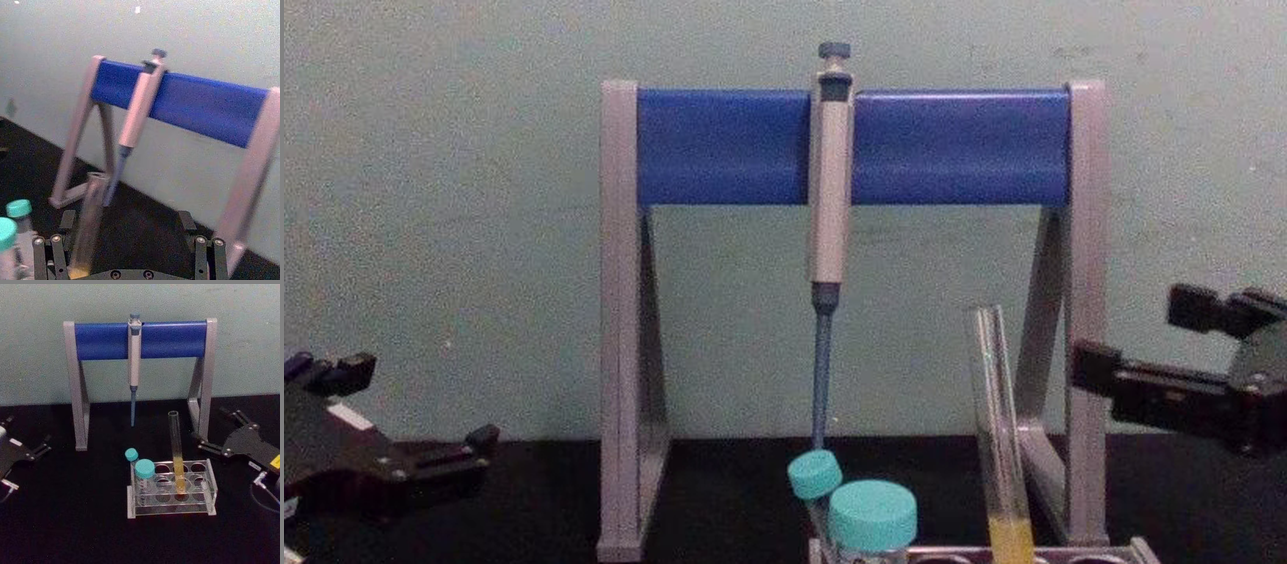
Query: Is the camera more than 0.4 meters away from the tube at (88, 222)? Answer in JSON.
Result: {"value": false}
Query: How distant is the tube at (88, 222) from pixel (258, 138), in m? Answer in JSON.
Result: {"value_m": 0.196}
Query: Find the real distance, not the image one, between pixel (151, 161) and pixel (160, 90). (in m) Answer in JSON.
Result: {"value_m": 0.213}
